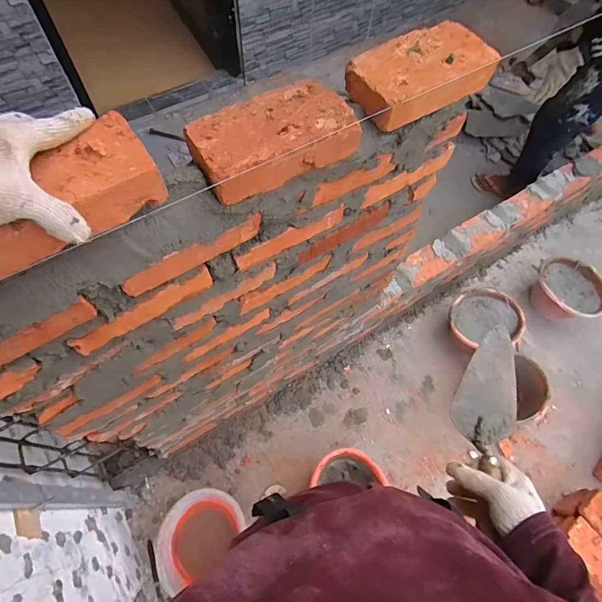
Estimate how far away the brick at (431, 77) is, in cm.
54.2
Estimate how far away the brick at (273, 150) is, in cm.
48.5
